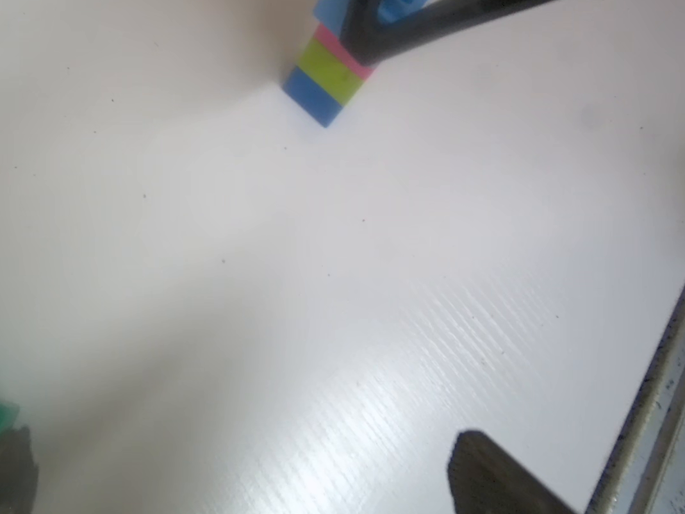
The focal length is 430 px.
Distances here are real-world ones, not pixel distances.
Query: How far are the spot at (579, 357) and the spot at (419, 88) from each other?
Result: I get 16.2 cm.
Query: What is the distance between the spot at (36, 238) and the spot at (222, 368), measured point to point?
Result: Close to 8.8 cm.
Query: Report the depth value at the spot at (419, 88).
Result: It's roughly 26.8 cm from the lens.
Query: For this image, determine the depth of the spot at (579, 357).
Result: The depth is 27.0 cm.
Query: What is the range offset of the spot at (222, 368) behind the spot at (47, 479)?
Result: Estimated 3.8 cm.
